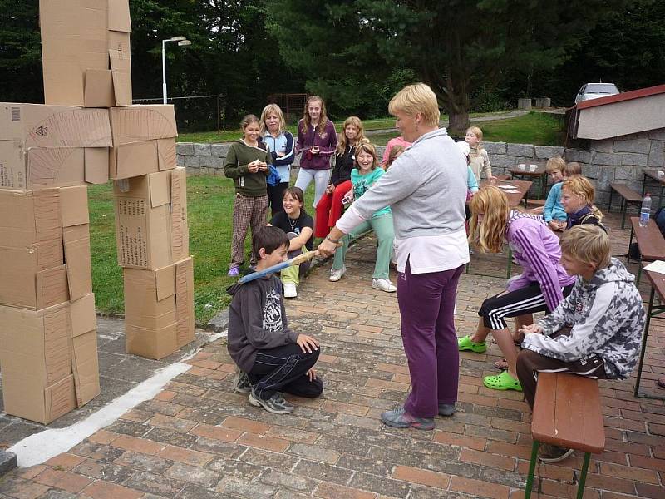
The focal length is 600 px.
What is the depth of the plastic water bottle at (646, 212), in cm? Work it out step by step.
Endpoints: (648, 193), (643, 226)
True span ≈ 36.7 cm
Apparent span = sqrt((648 - 643)^2 + (226 - 193)^2) = 33 px
Distance from the camera = focal length * true span / apparent span = 600 * 36.7 / 33 = 667.3 cm
